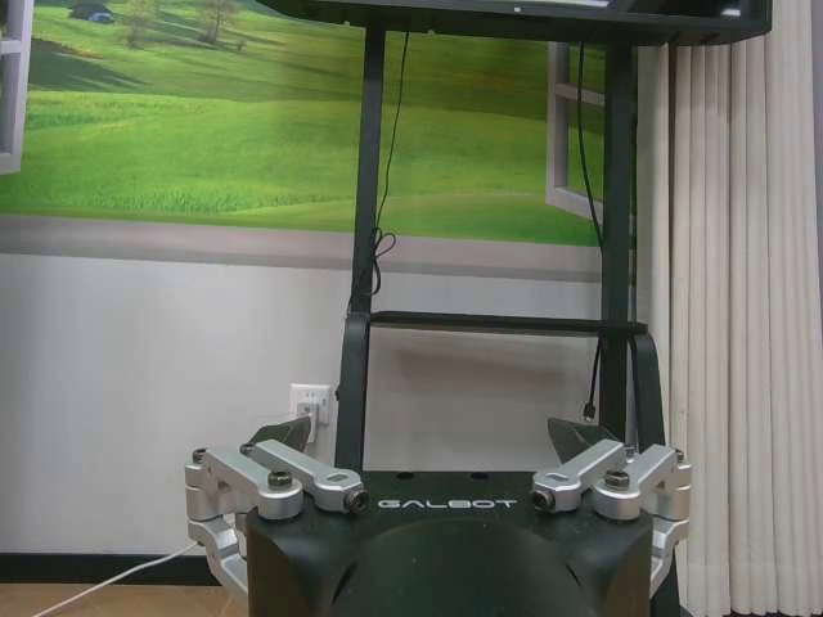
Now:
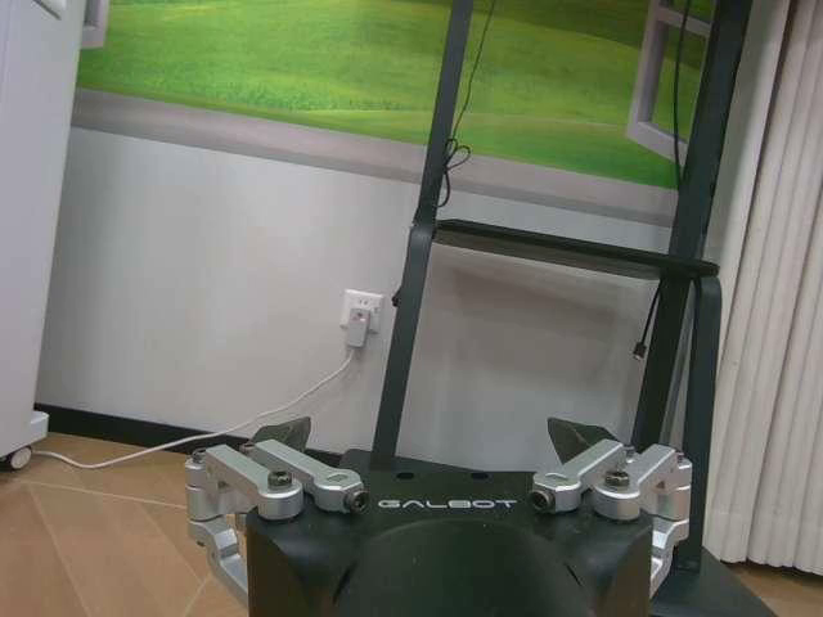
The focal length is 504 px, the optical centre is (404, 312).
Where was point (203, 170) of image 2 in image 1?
[132, 281]
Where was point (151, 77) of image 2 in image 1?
[71, 196]
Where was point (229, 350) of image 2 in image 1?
[174, 463]
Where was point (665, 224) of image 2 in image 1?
[594, 280]
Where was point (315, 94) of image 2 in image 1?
[239, 195]
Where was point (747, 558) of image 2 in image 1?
[732, 610]
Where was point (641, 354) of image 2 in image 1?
[591, 415]
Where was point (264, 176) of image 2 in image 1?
[195, 280]
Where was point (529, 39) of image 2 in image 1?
[441, 122]
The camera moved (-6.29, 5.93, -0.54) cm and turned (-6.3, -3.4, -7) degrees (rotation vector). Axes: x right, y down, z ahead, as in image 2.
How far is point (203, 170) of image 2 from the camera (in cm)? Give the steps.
Same point in image 1: (132, 281)
Lens distortion: small
Corrected for the turn = (132, 281) rotated by (6.3, 3.4, 7) degrees = (174, 196)
Disparity in x = 174 - 203 = -29 px
Pixels from centre = 174 - 404 = -230 px
Depth = (focal length * move right - pixels from centre * move ahead) / disparity = (504 * (-6.29) - (-230) * (-0.54)) / (-29) = (-3170.16 - 124.2) / (-29) = -3294.36 / (-29) = 113.6 cm
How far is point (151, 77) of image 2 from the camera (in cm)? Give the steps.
Same point in image 1: (71, 196)
Lens distortion: small
Corrected for the turn = (71, 196) rotated by (6.3, 3.4, 7) degrees = (121, 103)
Disparity in x = 121 - 151 = -30 px
Pixels from centre = 121 - 404 = -283 px
Depth = (focal length * move right - pixels from centre * move ahead) / disparity = (504 * (-6.29) - (-283) * (-0.54)) / (-30) = (-3170.16 - 152.82) / (-30) = -3322.98 / (-30) = 110.8 cm
